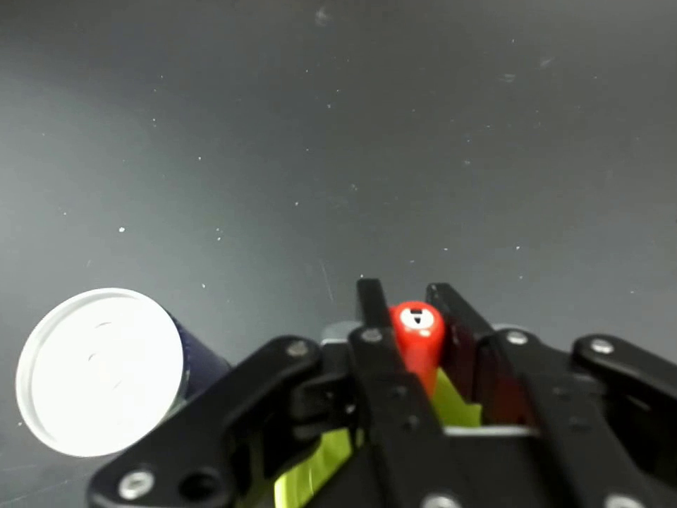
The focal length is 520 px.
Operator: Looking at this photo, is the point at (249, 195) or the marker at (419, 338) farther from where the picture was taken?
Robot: In terms of distance to the camera, between the point at (249, 195) and the marker at (419, 338) the larger belongs to the point at (249, 195).
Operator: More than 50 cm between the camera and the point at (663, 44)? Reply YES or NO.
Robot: NO
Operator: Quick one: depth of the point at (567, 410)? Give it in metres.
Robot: The point at (567, 410) is at a depth of 0.095 m.
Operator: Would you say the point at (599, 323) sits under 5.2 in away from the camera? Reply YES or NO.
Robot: NO
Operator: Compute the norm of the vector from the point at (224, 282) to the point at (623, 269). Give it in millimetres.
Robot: The actual distance between the point at (224, 282) and the point at (623, 269) is close to 217 mm.
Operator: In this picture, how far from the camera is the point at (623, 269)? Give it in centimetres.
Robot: The distance from the camera to the point at (623, 269) is 28.8 cm.
